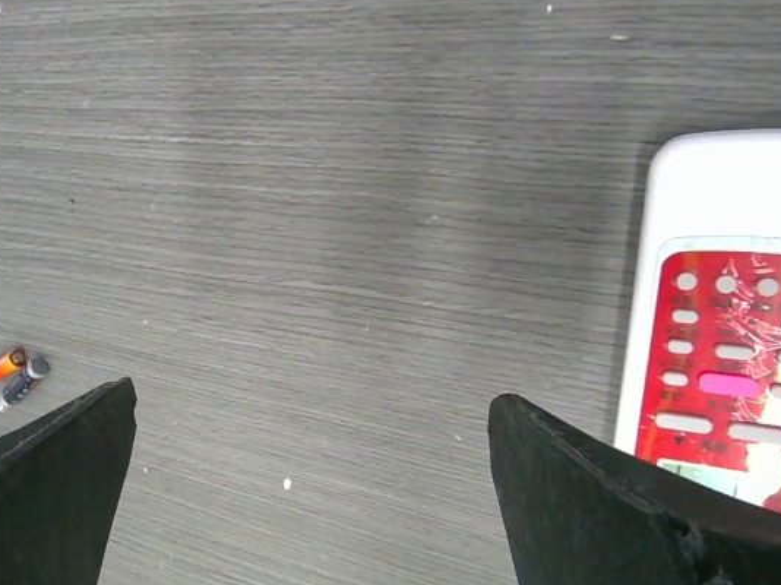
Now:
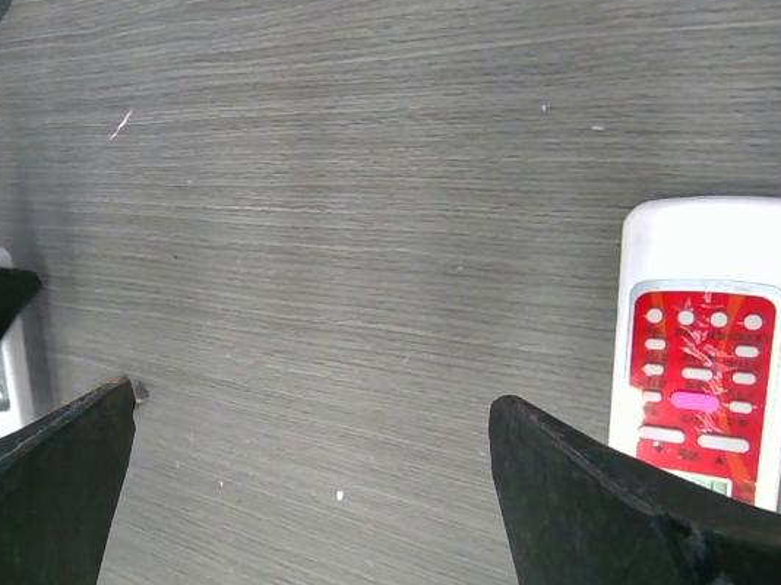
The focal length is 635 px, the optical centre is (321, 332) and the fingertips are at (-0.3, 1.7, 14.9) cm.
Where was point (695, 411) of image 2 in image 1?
[727, 396]
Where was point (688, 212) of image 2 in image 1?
[736, 151]
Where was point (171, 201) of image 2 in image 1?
[62, 128]
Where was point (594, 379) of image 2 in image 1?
[598, 353]
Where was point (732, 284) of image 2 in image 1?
out of view
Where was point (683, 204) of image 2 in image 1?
[730, 140]
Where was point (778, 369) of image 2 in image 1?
out of view
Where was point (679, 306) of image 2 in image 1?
[718, 270]
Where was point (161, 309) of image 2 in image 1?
[58, 265]
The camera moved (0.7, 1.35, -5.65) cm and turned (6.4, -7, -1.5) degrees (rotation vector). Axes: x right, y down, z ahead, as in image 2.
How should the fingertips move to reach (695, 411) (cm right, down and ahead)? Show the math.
In image 1: (727, 396)
Lens distortion: small
Corrected for the turn = (727, 396) rotated by (-6.4, 7, 1.5) degrees = (853, 491)
Parallax in x = 853 − 695 = 158 px
Pixels from centre = 853 − 321 = 532 px
Depth = (focal length × move right − pixels from centre × move ahead) / parallax = (635 × 0.7 − 532 × (-5.65)) / 158 = (444.5 − (-3005.8)) / 158 = 3450.3 / 158 = 21.8 cm
Right of the camera ≈ 13.0 cm
Down from the camera ≈ 2.7 cm
From the fingertips = (right, down, depth) − fingertips = (13.0, 2.7, 21.8) − (-0.3, 1.7, 14.9) = (13.3, 1.0, 6.9) cm
Between the fingers? no
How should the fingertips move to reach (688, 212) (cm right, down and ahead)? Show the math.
In image 1: (736, 151)
Lens distortion: small
Corrected for the turn = (736, 151) rotated by (-6.4, 7, 1.5) degrees = (848, 225)
Parallax in x = 848 − 688 = 160 px
Pixels from centre = 848 − 321 = 527 px
Depth = (focal length × move right − pixels from centre × move ahead) / parallax = (635 × 0.7 − 527 × (-5.65)) / 160 = (444.5 − (-2977.55)) / 160 = 3422.05 / 160 = 21.4 cm
Right of the camera = (x − centre x) × depth / focal length = (688 − 321) × 21.4 / 635 = 12.4 cm
Down from the camera = (y − centre y) × depth / focal length = (212 − 332) × 21.4 / 635 = -4.0 cm
From the fingertips = (right, down, depth) − fingertips = (12.4, -4.0, 21.4) − (-0.3, 1.7, 14.9) = (12.7, -5.7, 6.5) cm
Between the fingers? no
